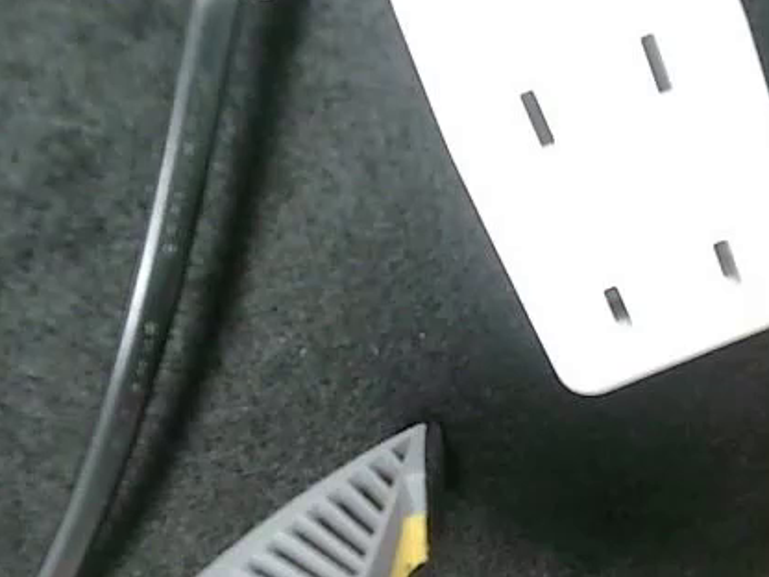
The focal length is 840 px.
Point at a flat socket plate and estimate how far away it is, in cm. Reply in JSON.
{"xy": [620, 167], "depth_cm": 8.2}
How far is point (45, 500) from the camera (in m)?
0.12
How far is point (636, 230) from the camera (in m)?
0.09
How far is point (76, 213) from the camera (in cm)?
10.4
